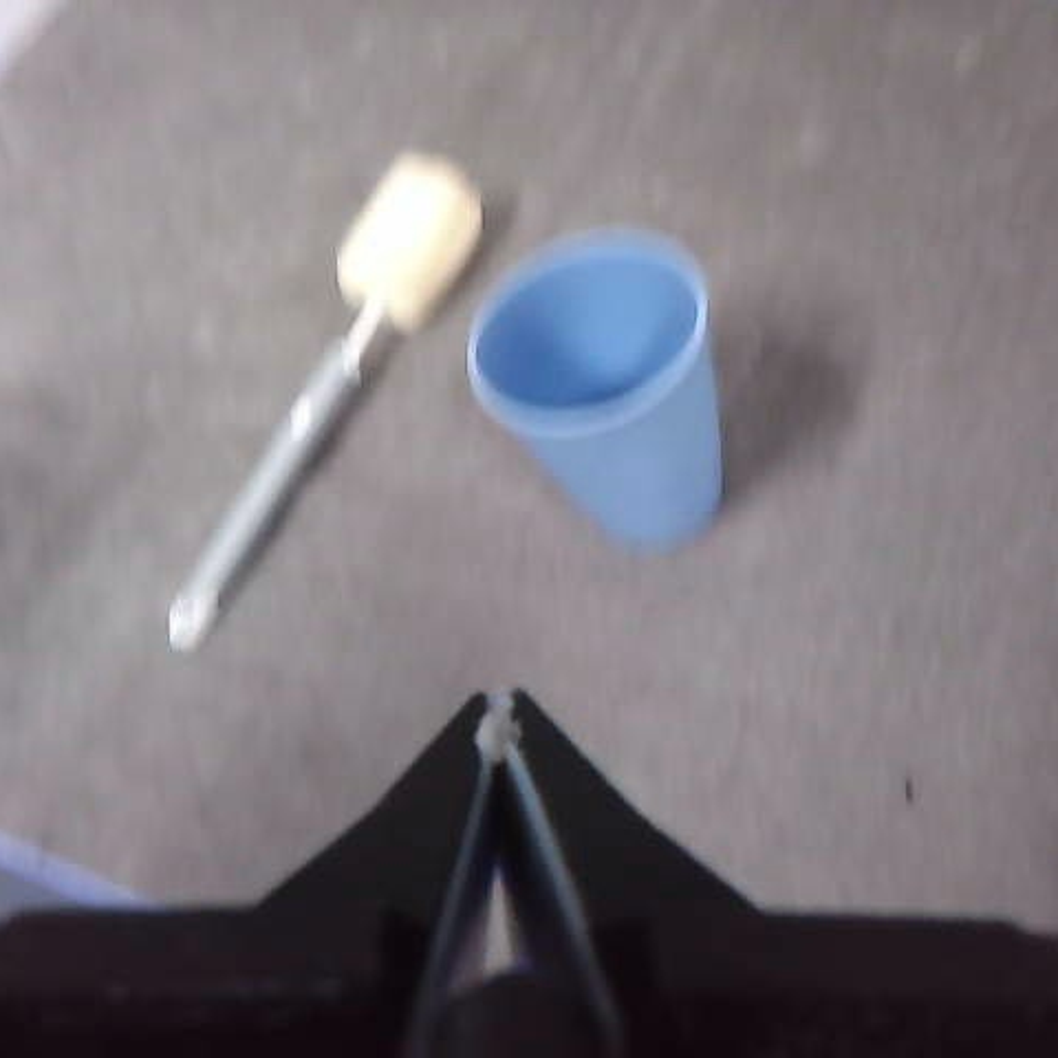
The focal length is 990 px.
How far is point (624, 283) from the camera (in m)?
0.347
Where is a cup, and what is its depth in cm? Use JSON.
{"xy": [587, 347], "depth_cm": 38.0}
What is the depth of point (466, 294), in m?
0.516
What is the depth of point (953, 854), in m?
0.307
